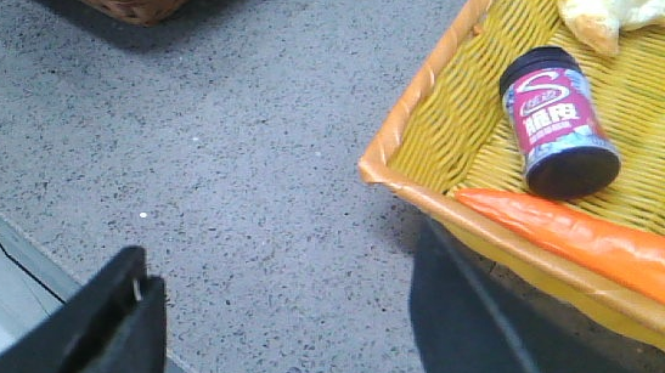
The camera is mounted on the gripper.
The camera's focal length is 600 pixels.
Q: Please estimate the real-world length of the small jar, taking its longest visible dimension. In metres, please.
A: about 0.087 m
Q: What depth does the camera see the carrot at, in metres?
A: about 0.285 m
